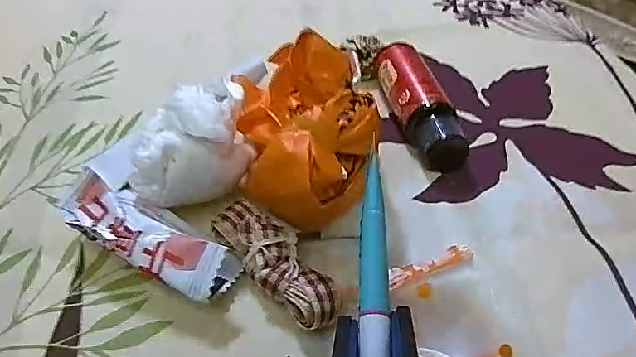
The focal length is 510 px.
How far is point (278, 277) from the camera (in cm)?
15.2
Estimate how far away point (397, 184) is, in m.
0.198
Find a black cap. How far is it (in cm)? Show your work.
Location: (444, 141)
Opposite edges: (426, 110), (455, 169)
Size in the image = sqrt((455 - 426)^2 + (169 - 110)^2) = 66 px
True size ≈ 2.7 cm
Distance from the camera = focal length * true size / size in the image = 510 * 2.7 / 66 = 20.9 cm
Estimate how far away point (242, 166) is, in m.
0.169
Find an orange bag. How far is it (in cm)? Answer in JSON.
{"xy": [313, 147], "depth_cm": 14.9}
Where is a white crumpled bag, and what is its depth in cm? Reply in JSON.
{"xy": [192, 151], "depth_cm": 15.9}
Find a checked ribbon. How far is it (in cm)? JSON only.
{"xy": [284, 271], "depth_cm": 15.3}
